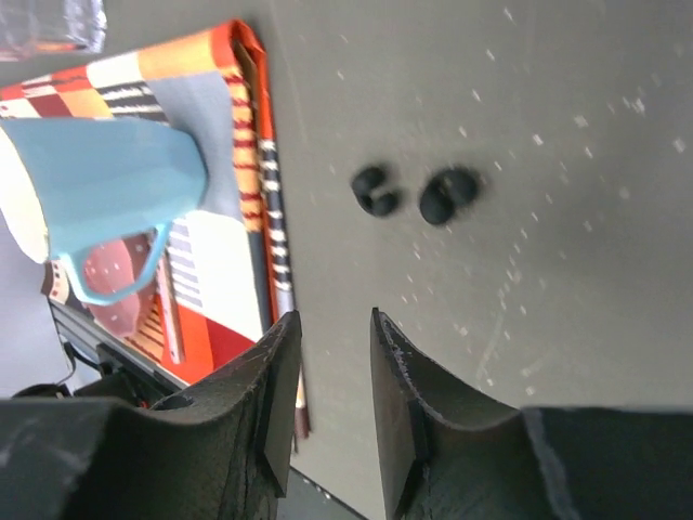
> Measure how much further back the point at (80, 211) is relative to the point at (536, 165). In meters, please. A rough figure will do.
about 0.07 meters
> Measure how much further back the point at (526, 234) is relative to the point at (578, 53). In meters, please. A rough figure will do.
about 0.03 meters
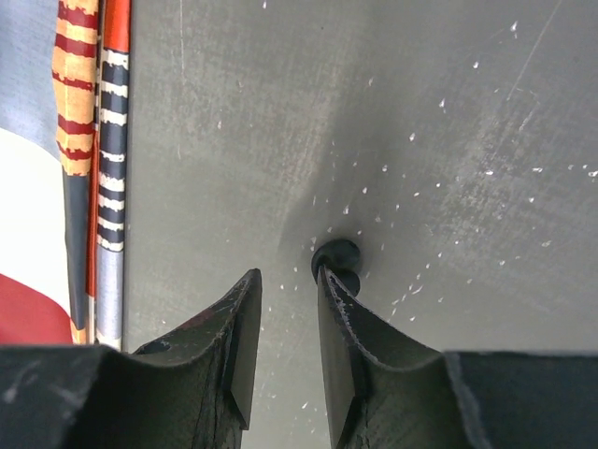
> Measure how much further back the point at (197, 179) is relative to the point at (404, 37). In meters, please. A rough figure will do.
about 0.04 meters
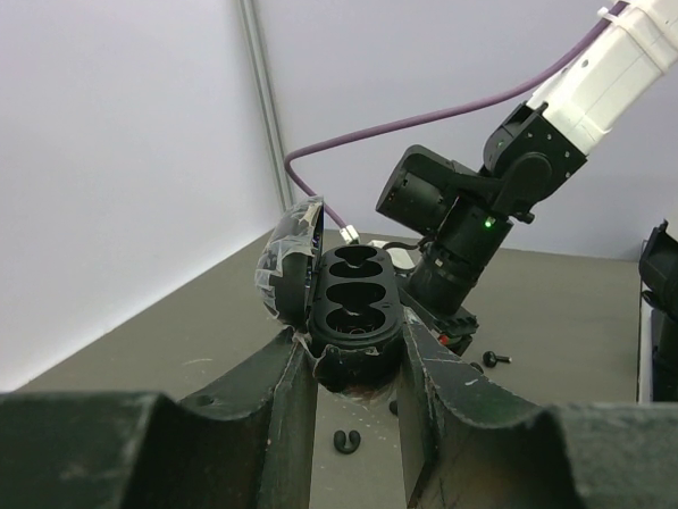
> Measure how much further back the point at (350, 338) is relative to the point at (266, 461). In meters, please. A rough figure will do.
about 0.05 meters
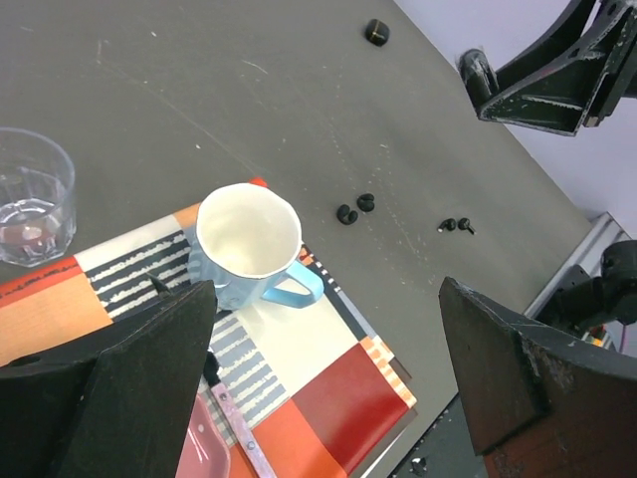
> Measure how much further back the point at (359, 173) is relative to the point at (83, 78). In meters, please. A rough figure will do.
about 0.10 meters
